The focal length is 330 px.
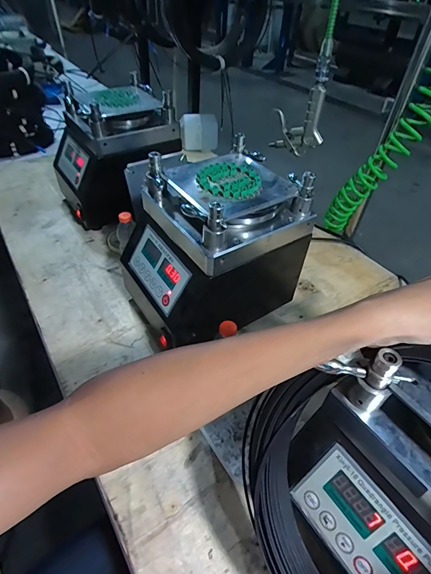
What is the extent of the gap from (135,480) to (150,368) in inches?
11.79

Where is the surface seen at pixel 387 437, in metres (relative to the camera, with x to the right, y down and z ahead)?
(0.152, 0.133, 0.295)

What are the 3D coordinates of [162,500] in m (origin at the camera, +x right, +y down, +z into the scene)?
(-0.072, 0.293, 0.459)

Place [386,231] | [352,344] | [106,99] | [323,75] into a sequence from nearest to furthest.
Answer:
[352,344] < [323,75] < [106,99] < [386,231]

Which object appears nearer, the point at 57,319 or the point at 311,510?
the point at 311,510

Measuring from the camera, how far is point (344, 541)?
0.327 meters

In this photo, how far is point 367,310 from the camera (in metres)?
0.261

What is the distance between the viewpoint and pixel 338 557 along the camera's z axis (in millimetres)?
331

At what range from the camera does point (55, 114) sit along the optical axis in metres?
1.538

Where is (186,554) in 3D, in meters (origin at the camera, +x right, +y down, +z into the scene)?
(-0.036, 0.335, 0.418)

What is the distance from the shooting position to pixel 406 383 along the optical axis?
291 mm

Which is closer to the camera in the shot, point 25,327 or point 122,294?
point 122,294

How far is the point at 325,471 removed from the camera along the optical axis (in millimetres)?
345

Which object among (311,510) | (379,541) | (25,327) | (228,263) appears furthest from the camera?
(25,327)

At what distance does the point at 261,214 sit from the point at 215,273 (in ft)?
0.375

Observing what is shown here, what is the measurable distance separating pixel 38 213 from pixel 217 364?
2.863 feet

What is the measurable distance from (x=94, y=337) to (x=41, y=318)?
0.129 meters

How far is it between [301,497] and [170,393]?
21.7 centimetres

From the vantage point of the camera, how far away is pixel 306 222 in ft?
1.787

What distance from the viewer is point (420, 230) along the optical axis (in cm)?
222.6

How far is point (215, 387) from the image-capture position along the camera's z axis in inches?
10.35

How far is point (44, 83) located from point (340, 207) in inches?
71.32
